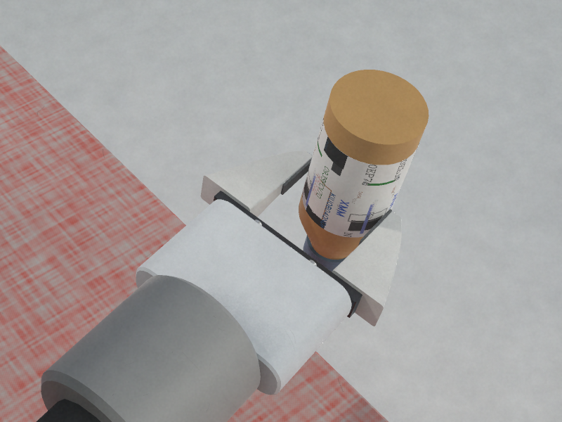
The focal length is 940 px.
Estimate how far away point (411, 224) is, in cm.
174.8
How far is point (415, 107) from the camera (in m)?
0.454
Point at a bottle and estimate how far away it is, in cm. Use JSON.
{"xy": [359, 160], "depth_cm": 44.7}
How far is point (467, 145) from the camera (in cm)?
190.0
